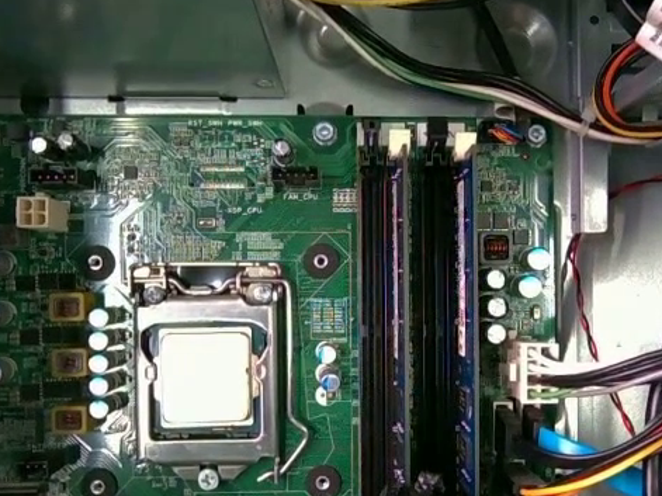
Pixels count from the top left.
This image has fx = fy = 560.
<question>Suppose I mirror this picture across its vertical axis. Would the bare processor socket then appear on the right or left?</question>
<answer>Right.</answer>
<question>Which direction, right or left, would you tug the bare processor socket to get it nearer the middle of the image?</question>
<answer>Right.</answer>
